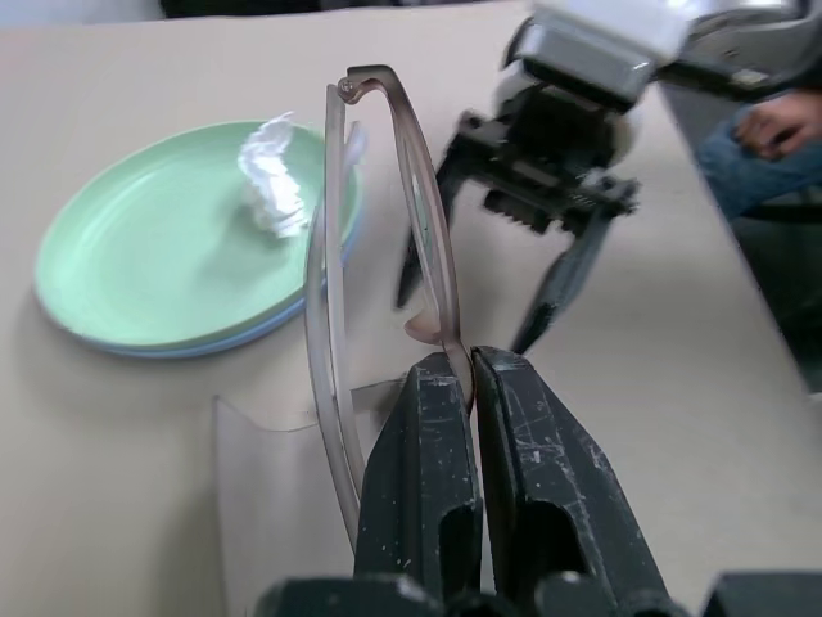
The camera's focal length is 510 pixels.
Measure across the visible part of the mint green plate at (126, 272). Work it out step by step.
True span ≈ 12.7 cm
Opposite edges: (42, 307), (255, 221)
Span in the image = √((255 − 42)² + (307 − 221)²) = 230 px
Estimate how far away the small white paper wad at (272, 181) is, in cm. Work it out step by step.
True span ≈ 6.6 cm
Opposite edges: (263, 124), (281, 238)
Span in the image = √((281 − 263)² + (238 − 124)²) = 115 px
Depth = focal length × true span ÷ span in the image = 510 × 6.6 ÷ 115 = 29.3 cm
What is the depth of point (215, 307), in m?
0.282
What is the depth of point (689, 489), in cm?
22.8
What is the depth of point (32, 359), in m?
0.287
